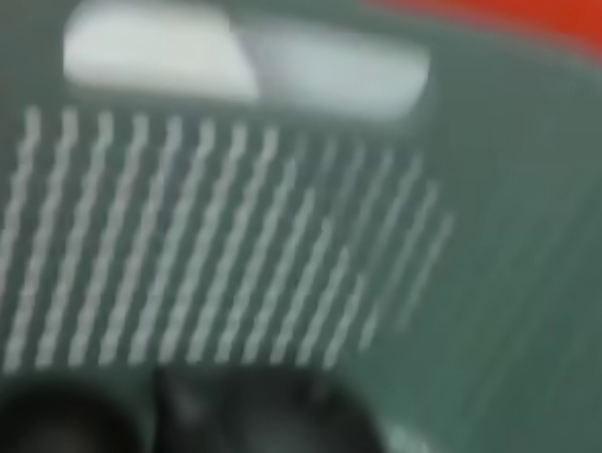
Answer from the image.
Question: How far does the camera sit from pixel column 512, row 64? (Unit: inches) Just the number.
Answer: 14.9

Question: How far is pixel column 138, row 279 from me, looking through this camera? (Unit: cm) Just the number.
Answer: 39.1

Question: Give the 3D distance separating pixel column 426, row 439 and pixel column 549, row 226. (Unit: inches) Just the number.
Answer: 4.2

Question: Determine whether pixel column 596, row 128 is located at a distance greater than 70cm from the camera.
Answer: no

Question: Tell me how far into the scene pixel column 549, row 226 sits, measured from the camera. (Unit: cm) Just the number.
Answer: 41.9

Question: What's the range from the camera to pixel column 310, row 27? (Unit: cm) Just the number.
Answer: 34.1

